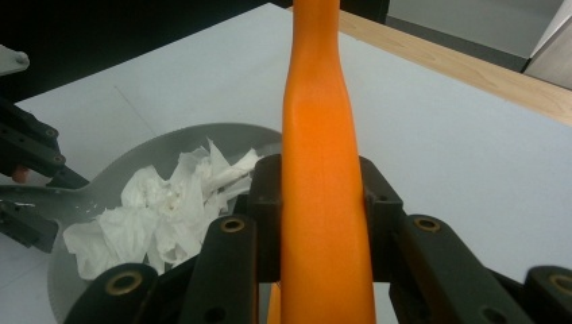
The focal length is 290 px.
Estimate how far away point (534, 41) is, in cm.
130.7
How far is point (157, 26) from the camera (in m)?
0.446
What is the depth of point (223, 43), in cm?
42.3
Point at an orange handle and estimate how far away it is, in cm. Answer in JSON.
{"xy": [327, 286], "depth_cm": 6.8}
